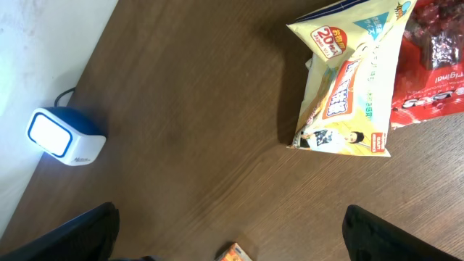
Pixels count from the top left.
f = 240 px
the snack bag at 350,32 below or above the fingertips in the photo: Above.
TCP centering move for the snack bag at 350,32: 5 inches to the right and 2 inches up.
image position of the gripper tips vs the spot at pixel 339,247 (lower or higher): Higher.
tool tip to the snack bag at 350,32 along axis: 7 inches.
